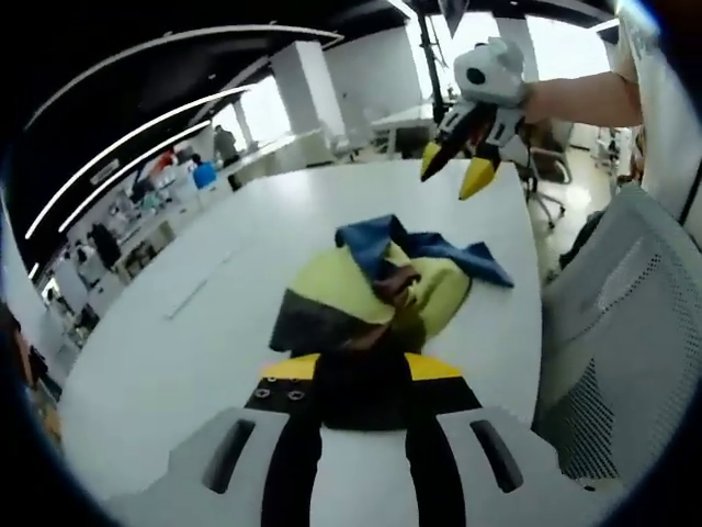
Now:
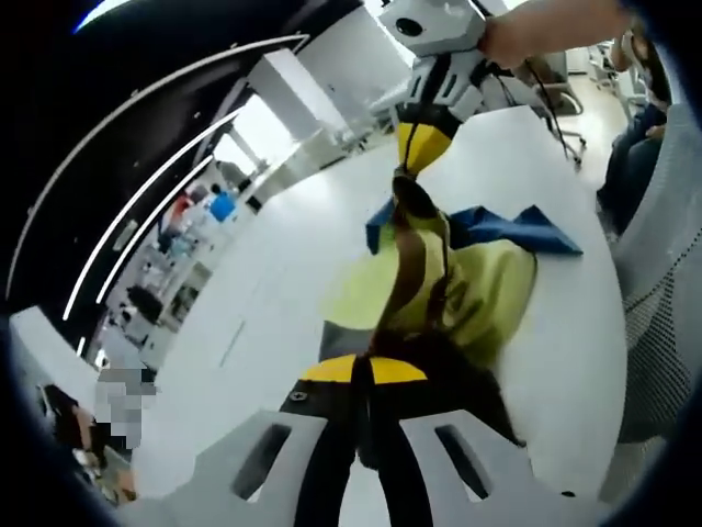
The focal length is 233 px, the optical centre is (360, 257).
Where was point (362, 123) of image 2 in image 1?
[360, 136]
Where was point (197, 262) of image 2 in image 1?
[165, 222]
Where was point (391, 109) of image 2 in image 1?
[391, 131]
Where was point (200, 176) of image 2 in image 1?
[191, 137]
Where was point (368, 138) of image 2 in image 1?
[360, 152]
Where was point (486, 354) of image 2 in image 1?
[412, 344]
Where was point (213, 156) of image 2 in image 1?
[210, 122]
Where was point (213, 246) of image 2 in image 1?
[184, 210]
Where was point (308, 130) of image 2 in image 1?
[308, 126]
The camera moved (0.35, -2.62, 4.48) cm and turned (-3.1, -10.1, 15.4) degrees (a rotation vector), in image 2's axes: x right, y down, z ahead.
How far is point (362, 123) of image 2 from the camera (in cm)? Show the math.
In image 1: (360, 136)
Lens distortion: too large to triangulate
Estimated depth: about 333.7 cm
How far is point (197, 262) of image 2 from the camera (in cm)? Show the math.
In image 1: (165, 222)
Lens distortion: too large to triangulate
Estimated depth: about 185.9 cm
